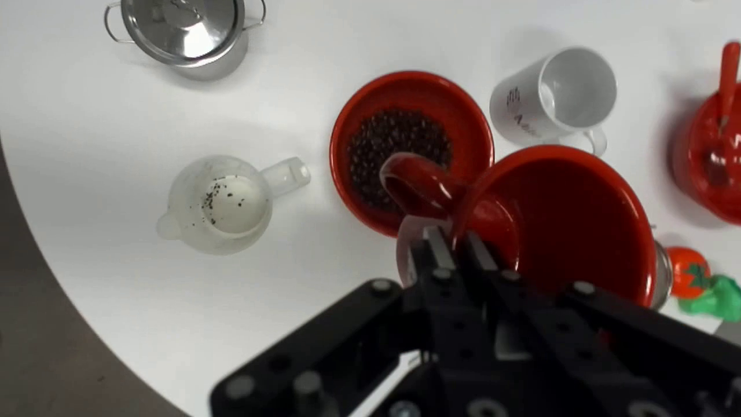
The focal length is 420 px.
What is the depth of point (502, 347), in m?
0.116
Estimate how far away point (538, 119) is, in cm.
40.3
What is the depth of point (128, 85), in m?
0.408
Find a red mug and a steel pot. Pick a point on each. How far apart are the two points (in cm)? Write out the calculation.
Red mug: pixel (549, 204), depth: about 20.9 cm
Steel pot: pixel (189, 32), depth: about 35.5 cm
Gap in the image plane: about 28.0 cm
Depth gap = 35.5 - 20.9 = 14.6 cm
Distance = sqrt(gap in the image plane^2 + depth gap^2) = sqrt(28.0^2 + 14.6^2) = 31.6 cm
